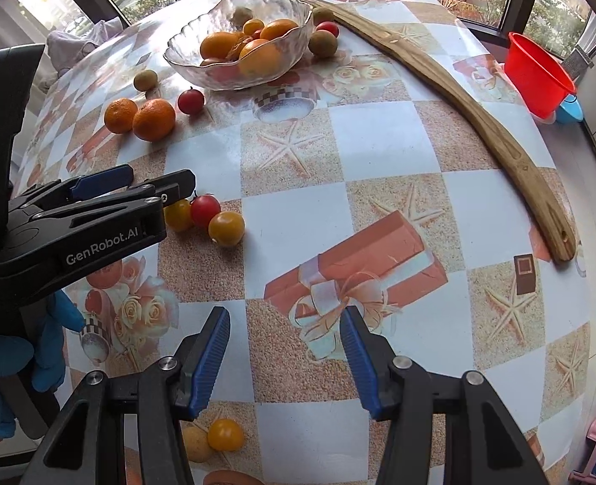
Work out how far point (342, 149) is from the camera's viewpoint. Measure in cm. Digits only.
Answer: 16.1
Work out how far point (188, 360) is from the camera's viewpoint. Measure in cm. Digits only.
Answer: 7.3
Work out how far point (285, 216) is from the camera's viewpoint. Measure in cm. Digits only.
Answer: 15.6
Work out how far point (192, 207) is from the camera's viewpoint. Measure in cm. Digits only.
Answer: 15.1
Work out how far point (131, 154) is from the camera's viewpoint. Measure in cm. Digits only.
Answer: 19.5
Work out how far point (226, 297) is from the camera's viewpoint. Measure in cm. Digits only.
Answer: 14.9
